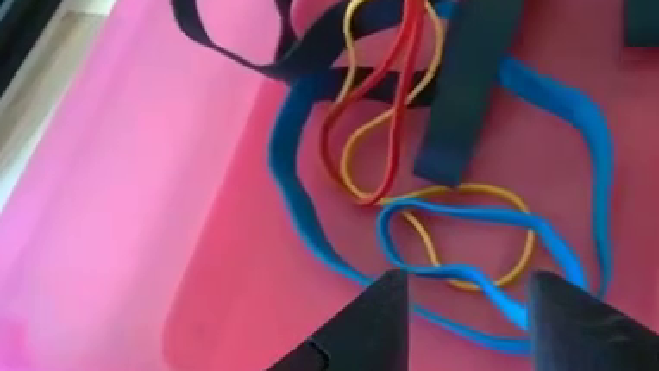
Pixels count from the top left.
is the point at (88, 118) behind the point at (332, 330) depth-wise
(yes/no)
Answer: yes
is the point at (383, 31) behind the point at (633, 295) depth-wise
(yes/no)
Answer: yes
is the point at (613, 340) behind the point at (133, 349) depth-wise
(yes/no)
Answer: no
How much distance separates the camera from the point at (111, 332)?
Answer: about 22.5 centimetres
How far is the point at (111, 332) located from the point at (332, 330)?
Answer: about 17.2 centimetres
